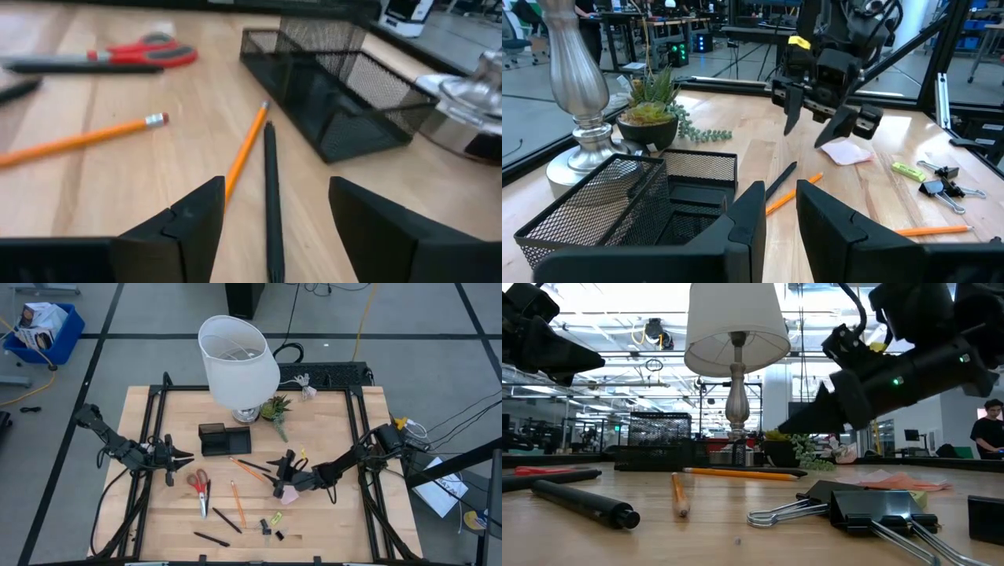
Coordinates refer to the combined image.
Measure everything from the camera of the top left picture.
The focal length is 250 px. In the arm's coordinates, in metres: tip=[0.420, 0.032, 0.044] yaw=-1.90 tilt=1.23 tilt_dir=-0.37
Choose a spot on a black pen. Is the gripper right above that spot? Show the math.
Black pen: at (273, 196)
Going straight down, the gripper lands at: (258, 252)
Error right in the image ≈ 0.010 m
Error up in the image ≈ 0.038 m
Image right, in the arm's axes = (cos(yaw), sin(yaw)) = (cos(-1.90), sin(-1.90)) = (-0.323, -0.946)
Image up, in the arm's axes = (-sin(yaw), cos(yaw)) = (0.946, -0.323)
Move = error right × image right + error up × image up = 0.010 × (-0.323, -0.946) + 0.038 × (0.946, -0.323) = (0.033, -0.022) m
Target = tip + move = (0.420, 0.032) + (0.033, -0.022) = (0.453, 0.010) m
Length of the move = √(0.033² + (-0.022)²) = 0.040 m
Lined up (within 0.02 m)? 0.040 ≥ 0.02, so no
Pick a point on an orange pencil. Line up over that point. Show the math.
Orange pencil: at (245, 153)
Going straight down, the gripper lands at: (258, 252)
Error right in the image ≈ -0.011 m
Error up in the image ≈ 0.078 m
Image right, in the arm's axes = (cos(yaw), sin(yaw)) = (cos(-1.90), sin(-1.90)) = (-0.323, -0.946)
Image up, in the arm's axes = (-sin(yaw), cos(yaw)) = (0.946, -0.323)
Move = error right × image right + error up × image up = -0.011 × (-0.323, -0.946) + 0.078 × (0.946, -0.323) = (0.077, -0.015) m
Target = tip + move = (0.420, 0.032) + (0.077, -0.015) = (0.497, 0.017) m
Length of the move = √(0.077² + (-0.015)²) = 0.078 m
Lined up already (within 0.02 m)? 0.078 ≥ 0.02, so no
